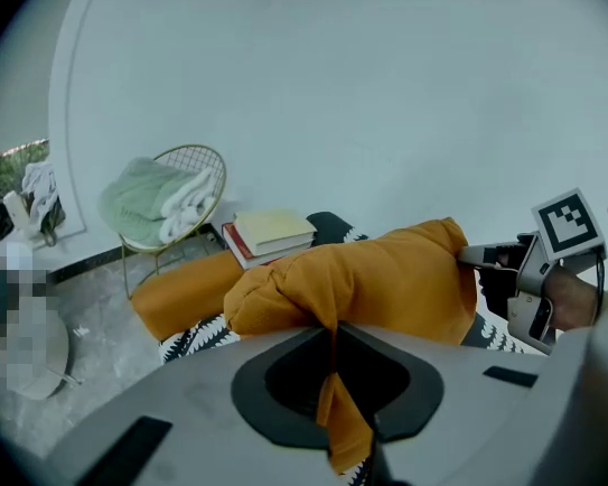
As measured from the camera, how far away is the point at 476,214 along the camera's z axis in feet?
1.118

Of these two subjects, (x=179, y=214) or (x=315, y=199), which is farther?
(x=315, y=199)

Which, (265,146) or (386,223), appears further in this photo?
(265,146)

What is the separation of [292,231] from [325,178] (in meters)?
0.288

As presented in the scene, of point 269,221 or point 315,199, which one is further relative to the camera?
point 315,199

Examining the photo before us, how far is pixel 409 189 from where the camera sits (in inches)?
18.13

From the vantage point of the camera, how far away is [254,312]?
101 mm

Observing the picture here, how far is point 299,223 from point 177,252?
3.504 ft

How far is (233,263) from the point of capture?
48.5cm

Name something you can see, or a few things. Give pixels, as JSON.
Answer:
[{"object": "wire chair", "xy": [202, 164]}]

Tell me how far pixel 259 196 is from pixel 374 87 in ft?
2.534

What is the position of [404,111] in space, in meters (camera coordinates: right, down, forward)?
(0.305, -0.420, 0.390)

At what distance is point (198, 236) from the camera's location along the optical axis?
1.286 metres

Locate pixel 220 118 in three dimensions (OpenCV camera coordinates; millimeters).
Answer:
(-628, -882, 1004)

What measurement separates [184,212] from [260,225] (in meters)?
0.336

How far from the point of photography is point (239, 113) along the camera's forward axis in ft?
2.981

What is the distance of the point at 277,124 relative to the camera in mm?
737

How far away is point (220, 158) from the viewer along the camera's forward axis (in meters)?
0.672
